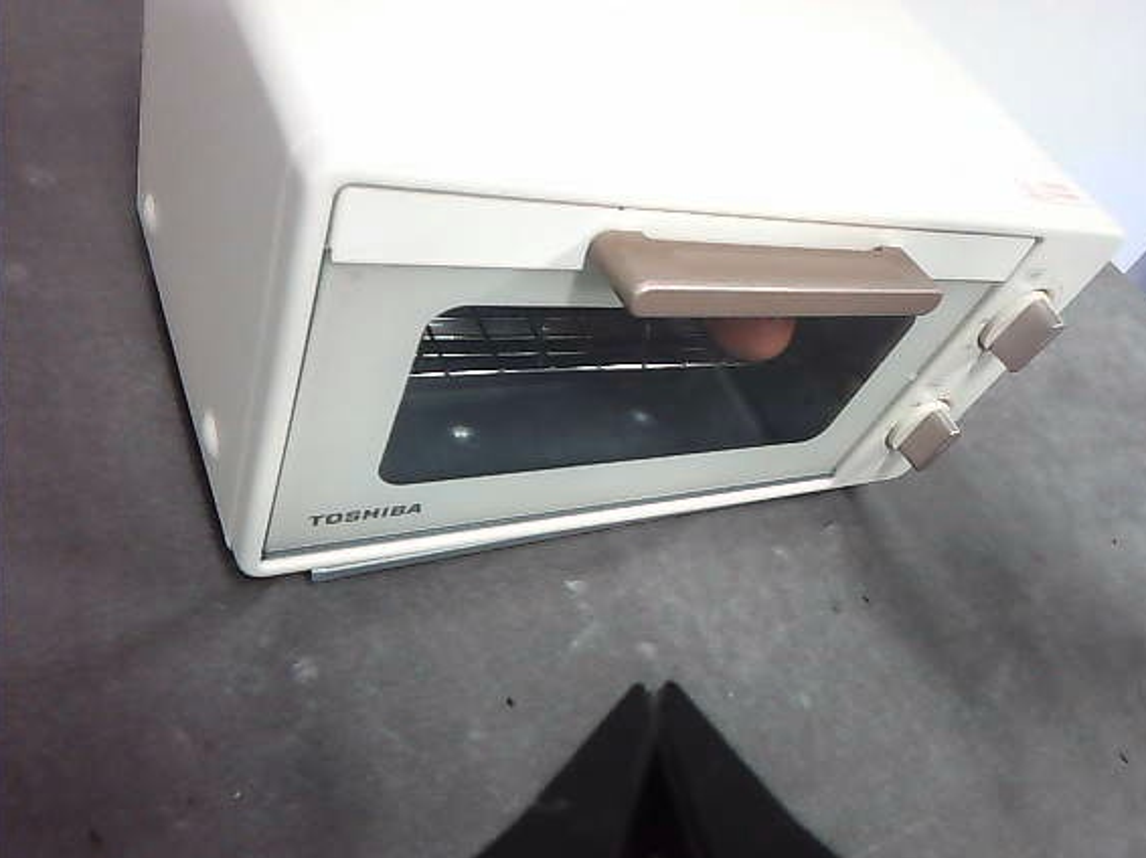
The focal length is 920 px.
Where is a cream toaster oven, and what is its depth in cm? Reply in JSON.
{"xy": [517, 272], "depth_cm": 26.7}
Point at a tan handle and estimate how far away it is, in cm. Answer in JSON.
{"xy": [663, 278], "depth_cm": 26.1}
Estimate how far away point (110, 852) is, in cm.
28.6
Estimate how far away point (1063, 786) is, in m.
0.48
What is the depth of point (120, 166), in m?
0.48
